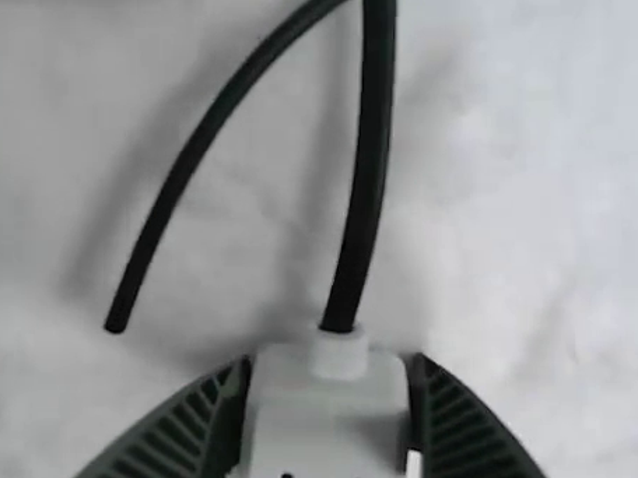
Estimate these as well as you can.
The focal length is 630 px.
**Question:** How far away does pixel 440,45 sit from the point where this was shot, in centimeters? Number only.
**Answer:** 11.8

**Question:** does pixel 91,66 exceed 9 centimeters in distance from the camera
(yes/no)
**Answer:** Yes

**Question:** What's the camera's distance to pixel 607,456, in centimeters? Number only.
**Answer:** 15.1

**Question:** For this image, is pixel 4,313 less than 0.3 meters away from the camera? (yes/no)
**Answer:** Yes

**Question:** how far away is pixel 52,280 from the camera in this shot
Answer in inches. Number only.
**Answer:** 5.3

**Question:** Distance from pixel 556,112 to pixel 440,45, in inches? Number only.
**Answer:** 1.0

